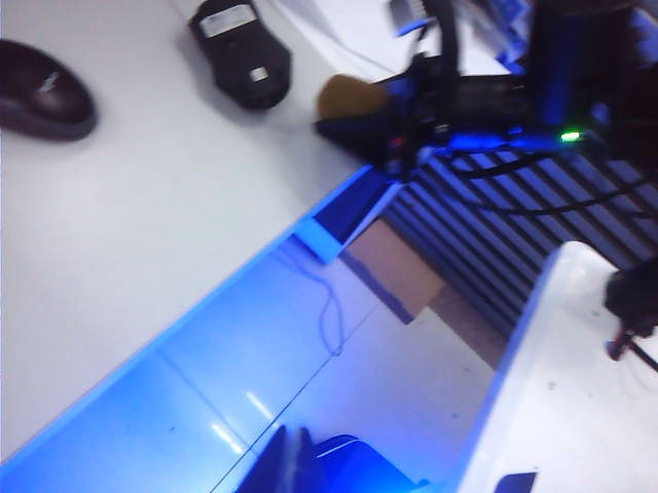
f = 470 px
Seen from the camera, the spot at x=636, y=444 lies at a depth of 41.7 cm.
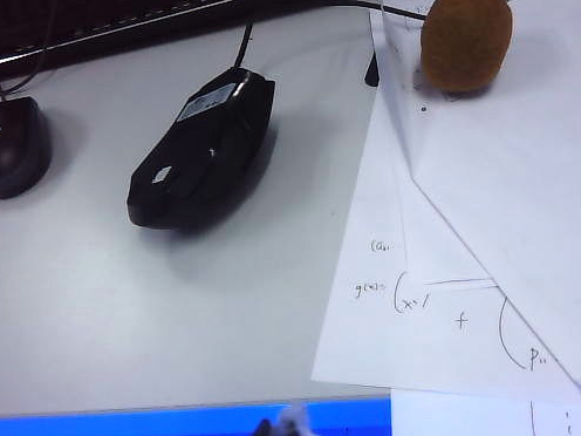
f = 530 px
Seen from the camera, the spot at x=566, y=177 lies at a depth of 26.2 cm.
